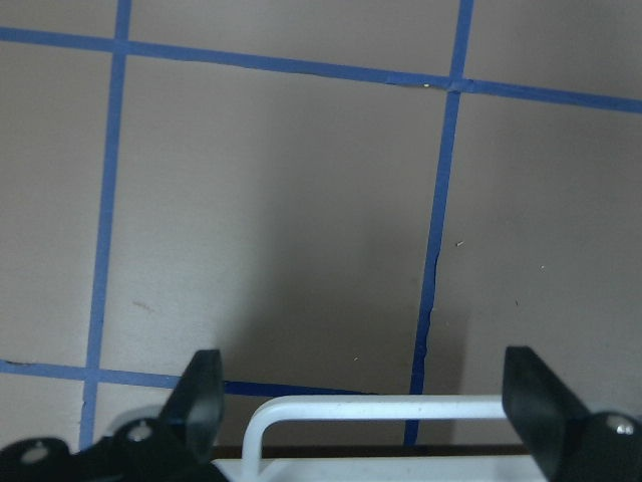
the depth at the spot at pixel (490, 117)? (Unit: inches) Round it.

It's about 14 in away.

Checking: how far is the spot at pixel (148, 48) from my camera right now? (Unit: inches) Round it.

It's about 13 in away.

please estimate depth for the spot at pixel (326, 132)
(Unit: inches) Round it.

About 14 in from the camera.

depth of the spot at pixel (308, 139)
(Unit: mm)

Around 344 mm.

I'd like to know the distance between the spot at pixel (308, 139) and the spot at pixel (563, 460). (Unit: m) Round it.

That's roughly 0.28 m.

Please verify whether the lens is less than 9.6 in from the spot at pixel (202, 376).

yep

